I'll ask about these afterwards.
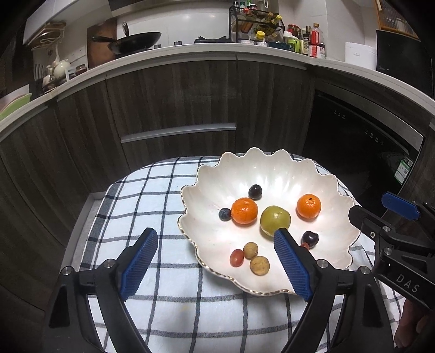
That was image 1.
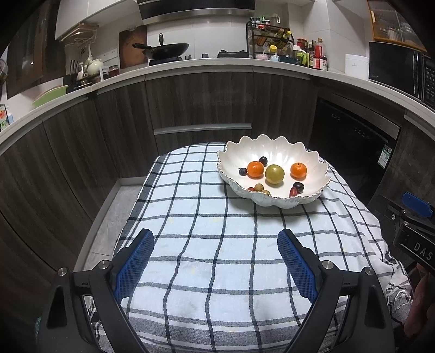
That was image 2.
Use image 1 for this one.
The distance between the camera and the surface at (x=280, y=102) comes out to 70.2 cm.
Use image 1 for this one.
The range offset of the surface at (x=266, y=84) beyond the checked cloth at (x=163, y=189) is 29.6 cm.
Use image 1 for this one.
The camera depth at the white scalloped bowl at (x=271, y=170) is 33.1 cm.
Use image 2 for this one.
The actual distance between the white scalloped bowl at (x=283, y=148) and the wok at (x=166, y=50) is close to 93.2 cm.
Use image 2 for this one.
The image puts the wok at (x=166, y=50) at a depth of 75.9 cm.
